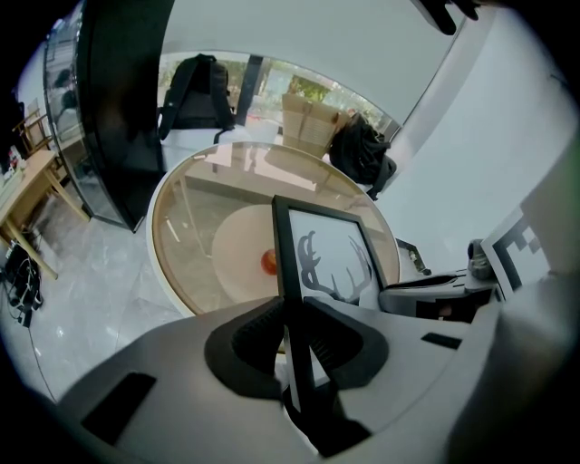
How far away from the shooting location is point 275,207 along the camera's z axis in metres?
0.138

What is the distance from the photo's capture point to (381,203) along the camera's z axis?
79.8 cm

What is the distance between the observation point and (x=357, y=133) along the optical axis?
1.522 feet

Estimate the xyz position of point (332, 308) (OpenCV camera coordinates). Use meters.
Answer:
(0.026, 0.050, 0.079)

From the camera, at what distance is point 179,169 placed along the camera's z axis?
0.232 m

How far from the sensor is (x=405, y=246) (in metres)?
1.182

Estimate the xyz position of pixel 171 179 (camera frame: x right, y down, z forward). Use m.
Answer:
(-0.238, -0.102, 0.210)

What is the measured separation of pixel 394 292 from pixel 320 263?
90 millimetres

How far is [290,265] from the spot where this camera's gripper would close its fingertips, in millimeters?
26

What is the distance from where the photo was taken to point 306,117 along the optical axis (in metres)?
0.504

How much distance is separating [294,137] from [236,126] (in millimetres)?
344

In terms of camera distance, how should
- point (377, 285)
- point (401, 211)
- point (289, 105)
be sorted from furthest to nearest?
point (401, 211)
point (289, 105)
point (377, 285)

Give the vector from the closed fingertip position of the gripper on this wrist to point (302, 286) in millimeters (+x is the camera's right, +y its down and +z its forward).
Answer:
(1, -3, 7)

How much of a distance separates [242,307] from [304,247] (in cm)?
7.9

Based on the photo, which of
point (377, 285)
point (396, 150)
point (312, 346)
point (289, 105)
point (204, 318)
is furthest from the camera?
point (396, 150)

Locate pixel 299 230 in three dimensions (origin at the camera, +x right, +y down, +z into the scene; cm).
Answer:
(0.8, 0.0, 13.9)

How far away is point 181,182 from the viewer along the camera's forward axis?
0.792 ft

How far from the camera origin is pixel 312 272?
0.415 feet

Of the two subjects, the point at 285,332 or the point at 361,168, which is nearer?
the point at 285,332

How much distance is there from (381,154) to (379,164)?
0.051 metres

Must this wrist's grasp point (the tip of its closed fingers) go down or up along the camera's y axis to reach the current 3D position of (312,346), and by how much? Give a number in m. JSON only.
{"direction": "down", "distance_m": 0.037}

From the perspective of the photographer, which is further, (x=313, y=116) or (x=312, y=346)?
(x=313, y=116)

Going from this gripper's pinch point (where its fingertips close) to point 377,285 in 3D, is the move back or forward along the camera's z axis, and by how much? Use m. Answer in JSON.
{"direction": "forward", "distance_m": 0.034}

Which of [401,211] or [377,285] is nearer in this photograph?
[377,285]

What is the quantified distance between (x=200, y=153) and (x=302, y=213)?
0.334 meters

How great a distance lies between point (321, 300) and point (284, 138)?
28.82 inches

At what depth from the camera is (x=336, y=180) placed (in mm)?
517
